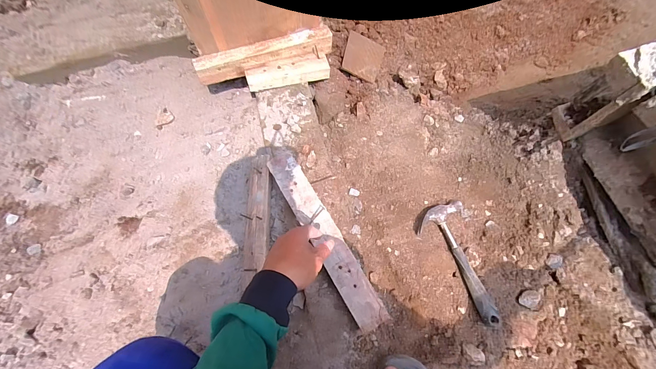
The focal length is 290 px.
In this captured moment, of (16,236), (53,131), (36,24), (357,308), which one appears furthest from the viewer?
(36,24)

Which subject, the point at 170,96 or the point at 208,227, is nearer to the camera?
the point at 208,227

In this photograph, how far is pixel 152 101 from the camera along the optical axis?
78.6 cm

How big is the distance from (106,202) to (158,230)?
17.6 cm

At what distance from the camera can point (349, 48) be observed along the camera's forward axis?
813 millimetres

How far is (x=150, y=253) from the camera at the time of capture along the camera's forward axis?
607 millimetres

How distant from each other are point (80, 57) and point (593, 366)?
4.361ft

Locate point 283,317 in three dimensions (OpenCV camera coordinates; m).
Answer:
(-0.052, 0.153, 0.335)

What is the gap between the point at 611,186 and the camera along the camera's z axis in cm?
55.2

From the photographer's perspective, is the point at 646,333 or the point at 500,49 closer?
the point at 646,333

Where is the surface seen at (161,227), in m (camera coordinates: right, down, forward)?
(-0.367, 0.095, 0.641)

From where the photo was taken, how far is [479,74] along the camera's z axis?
84.5 centimetres

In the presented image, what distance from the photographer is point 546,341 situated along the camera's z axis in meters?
0.551

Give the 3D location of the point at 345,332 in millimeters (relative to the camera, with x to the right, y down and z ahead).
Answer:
(32, 277, 545)

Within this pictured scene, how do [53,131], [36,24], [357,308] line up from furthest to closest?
[36,24] > [53,131] > [357,308]

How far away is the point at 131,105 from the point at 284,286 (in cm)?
72.2

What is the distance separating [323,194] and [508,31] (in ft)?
2.604

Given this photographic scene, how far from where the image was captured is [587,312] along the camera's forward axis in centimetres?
56.5

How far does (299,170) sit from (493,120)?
1.633 feet

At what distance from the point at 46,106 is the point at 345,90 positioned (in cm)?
79.2

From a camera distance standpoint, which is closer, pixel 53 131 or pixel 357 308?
pixel 357 308

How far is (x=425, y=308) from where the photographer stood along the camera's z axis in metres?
0.569

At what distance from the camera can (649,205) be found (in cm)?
51.3
